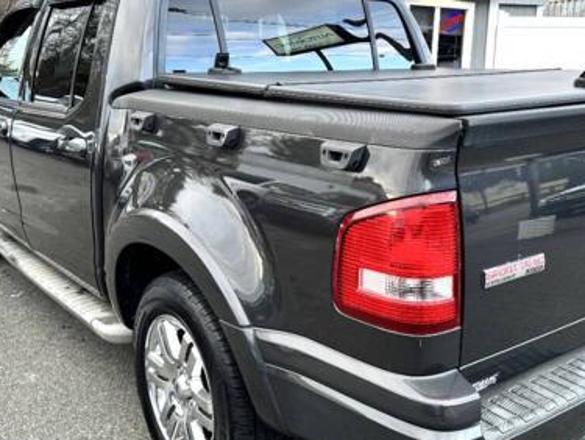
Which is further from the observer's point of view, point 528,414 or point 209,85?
point 209,85

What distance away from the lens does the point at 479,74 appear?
3198mm

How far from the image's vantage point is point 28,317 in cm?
468

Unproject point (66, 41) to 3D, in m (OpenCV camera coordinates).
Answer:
(-1.09, -0.87, 3.70)

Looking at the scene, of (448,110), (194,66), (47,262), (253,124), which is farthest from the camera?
(47,262)

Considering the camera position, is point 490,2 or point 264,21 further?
point 490,2

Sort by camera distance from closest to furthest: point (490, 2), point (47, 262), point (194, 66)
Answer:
point (194, 66), point (47, 262), point (490, 2)

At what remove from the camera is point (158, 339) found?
9.39 feet

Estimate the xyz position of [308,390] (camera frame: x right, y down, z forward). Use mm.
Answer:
(46, 491, 2102)

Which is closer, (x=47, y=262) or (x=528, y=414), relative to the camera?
(x=528, y=414)

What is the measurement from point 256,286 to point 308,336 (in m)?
0.25

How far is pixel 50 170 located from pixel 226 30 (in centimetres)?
108

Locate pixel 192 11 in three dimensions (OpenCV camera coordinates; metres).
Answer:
(-0.44, -0.92, 3.31)

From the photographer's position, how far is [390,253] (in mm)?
1853

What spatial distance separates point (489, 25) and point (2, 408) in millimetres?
16300

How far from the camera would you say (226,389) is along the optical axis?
2.44 metres

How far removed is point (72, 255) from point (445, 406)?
92.5 inches

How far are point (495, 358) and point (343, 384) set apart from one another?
1.44 ft

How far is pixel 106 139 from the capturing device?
3.09m

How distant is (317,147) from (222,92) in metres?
0.69

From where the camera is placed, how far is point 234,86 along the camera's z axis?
250cm

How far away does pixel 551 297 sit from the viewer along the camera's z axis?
2.13 metres

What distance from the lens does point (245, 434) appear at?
247 centimetres
